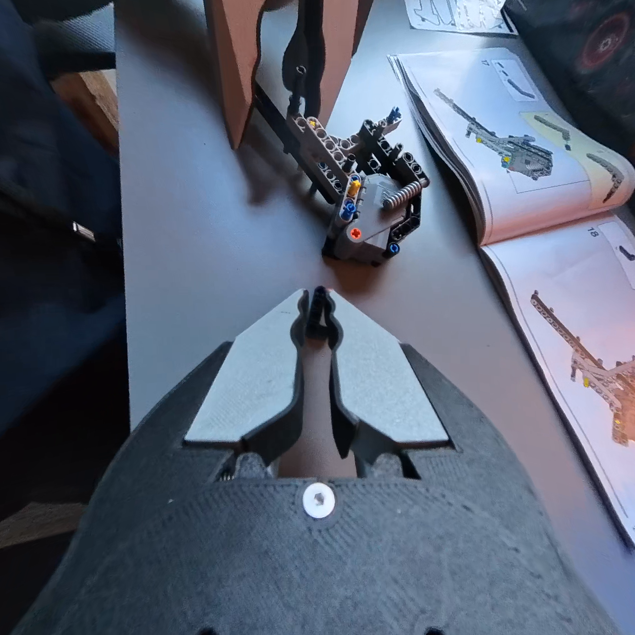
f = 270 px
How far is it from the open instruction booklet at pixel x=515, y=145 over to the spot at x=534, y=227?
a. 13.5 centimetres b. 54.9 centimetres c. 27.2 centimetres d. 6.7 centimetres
d
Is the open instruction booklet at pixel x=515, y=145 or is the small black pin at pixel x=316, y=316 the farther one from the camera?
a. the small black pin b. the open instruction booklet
b
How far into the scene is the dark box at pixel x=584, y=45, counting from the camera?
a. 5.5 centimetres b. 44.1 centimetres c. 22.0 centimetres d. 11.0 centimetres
c
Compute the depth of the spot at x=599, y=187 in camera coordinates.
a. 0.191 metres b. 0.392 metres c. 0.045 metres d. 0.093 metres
a
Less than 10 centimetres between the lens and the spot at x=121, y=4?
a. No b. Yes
a
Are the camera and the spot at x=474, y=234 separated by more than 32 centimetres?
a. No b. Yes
a
